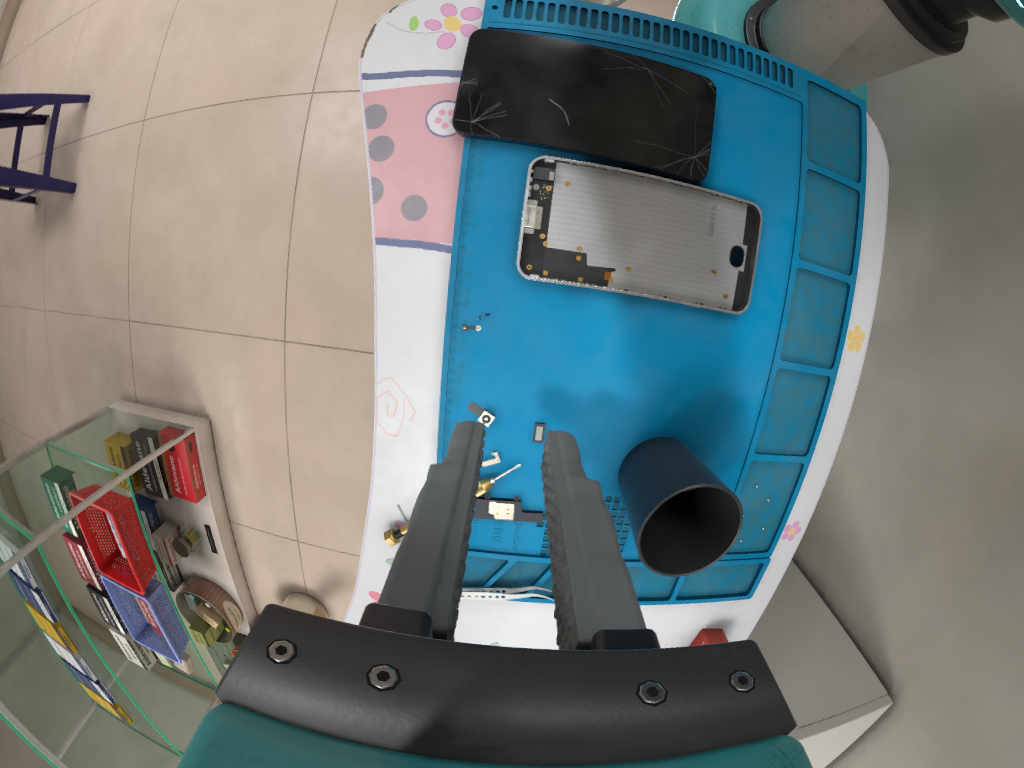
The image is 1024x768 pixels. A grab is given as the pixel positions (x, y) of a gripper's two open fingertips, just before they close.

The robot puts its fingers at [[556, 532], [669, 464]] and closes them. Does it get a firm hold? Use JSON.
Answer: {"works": false, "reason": "finger_hits_object"}

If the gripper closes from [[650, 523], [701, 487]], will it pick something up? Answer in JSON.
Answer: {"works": false, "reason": "too_narrow"}

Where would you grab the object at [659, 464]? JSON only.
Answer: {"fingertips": [[616, 541], [733, 468]]}

